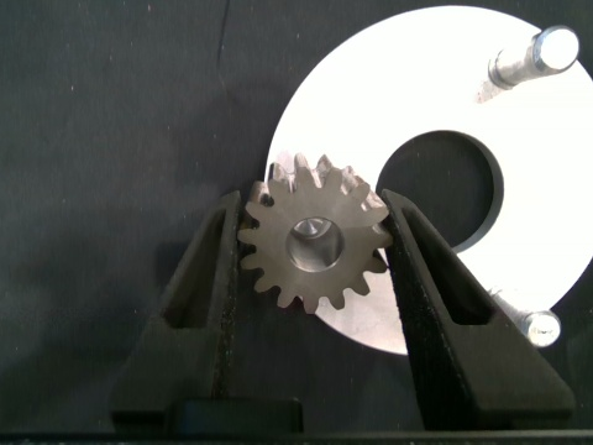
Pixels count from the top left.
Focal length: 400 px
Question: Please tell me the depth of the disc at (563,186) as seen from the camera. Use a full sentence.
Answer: From the look of it, the disc at (563,186) is 6.4 inches from the camera.

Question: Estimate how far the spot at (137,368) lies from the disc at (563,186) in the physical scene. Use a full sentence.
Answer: Measured in 3D, the distance from the disc at (563,186) to the spot at (137,368) is 6.5 inches.

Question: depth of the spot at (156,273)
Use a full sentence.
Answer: From the look of it, the spot at (156,273) is 6.7 inches from the camera.

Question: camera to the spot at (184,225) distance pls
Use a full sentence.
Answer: The spot at (184,225) lies at roughly 6.5 inches from the camera.

